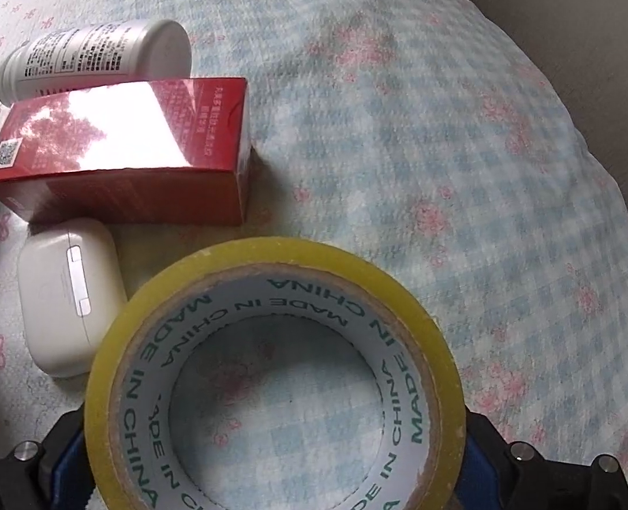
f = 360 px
[request] How far is the yellow tape roll seen at (273,419) from me, looking through this camera? Answer in inches. Tell me briefly.
[reply] It's about 4.1 in away.
[request] Is it the case that the bedspread seen at (473,160) is closer to the camera than the earbud case seen at (64,297)?
[reply] no
[request] How far into the scene is the spot at pixel (298,113), counting from the camera? Answer in inches. Tell me briefly.
[reply] I'd say 5.9 in.
[request] distance the yellow tape roll seen at (273,419) and the spot at pixel (410,33)
Answer in inches. Tell me briefly.
[reply] I get 9.0 in.
[request] How far away does the red carton seen at (133,142) sit from the point where this was shot? Answer in inches. Tell me briefly.
[reply] Close to 3.8 in.
[request] does the camera sit more than 4 in from the spot at pixel (410,33)
[reply] yes
